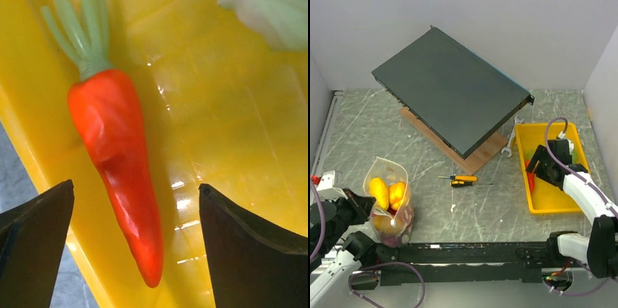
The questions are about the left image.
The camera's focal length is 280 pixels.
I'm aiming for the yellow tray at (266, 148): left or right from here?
The yellow tray at (266, 148)? right.

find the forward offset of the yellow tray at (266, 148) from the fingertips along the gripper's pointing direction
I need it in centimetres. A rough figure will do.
Around 3 centimetres forward.

